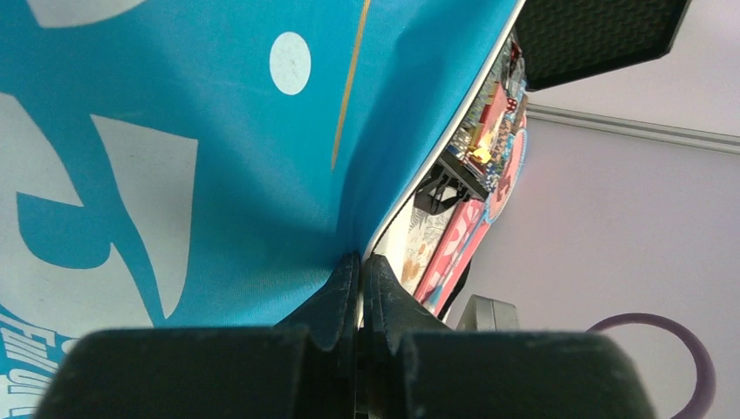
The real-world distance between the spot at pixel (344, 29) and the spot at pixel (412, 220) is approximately 44.5 centimetres.
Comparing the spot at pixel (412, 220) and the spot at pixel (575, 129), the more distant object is the spot at pixel (575, 129).
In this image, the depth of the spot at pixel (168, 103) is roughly 11.6 centimetres.
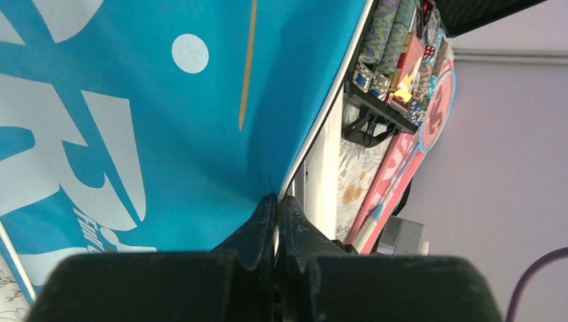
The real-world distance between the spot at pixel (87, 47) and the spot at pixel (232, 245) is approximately 18.2 centimetres.
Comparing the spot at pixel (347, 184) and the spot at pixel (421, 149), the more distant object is the spot at pixel (421, 149).
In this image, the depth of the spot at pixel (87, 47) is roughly 18.4 centimetres.
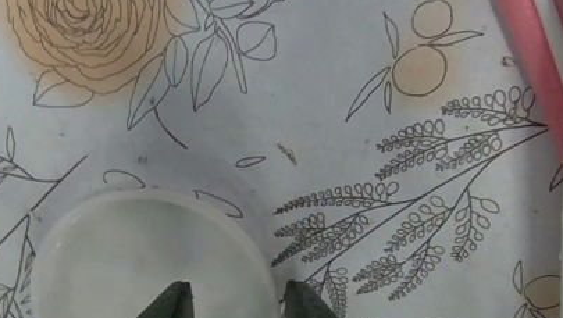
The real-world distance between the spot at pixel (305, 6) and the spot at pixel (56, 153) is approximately 7.1 centimetres.
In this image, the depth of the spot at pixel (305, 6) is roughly 13.5 centimetres.
